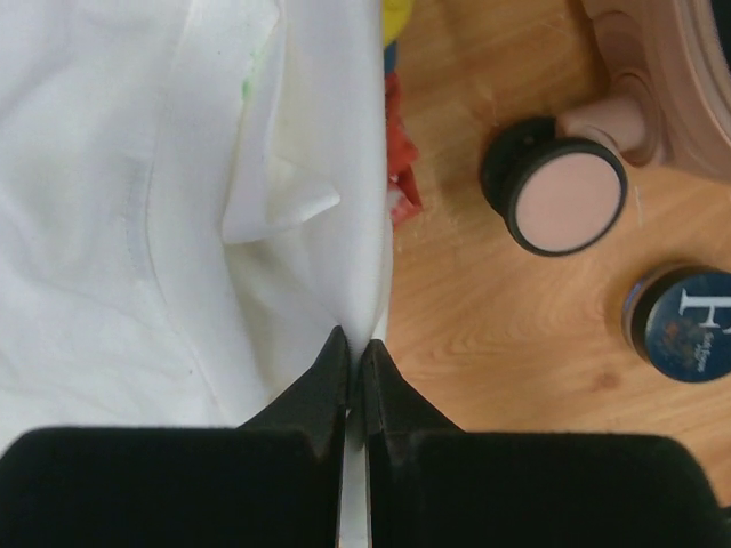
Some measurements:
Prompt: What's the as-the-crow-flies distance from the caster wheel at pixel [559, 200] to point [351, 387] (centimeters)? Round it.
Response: That's roughly 15 centimeters.

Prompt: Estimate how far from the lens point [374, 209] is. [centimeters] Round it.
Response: About 14 centimeters.

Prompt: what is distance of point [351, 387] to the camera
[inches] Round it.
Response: Close to 4 inches.

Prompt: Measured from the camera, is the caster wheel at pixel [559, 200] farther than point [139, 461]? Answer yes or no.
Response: yes

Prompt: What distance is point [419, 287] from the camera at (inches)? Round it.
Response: I'd say 11 inches.

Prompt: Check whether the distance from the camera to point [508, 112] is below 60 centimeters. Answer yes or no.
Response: yes

